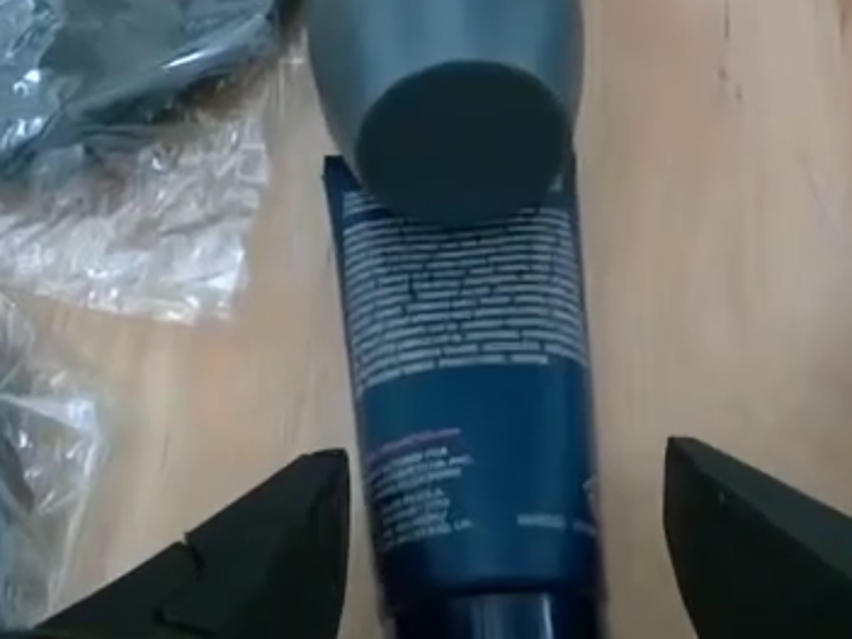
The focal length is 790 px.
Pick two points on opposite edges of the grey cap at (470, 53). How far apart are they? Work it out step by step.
Real size ≈ 3.8 cm
Opposite edges: (309, 53), (581, 53)
Size in the image = 581 - 309 = 272 px
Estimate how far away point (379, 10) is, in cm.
10.3
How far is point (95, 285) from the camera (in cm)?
13.5
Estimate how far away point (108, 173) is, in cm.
14.3
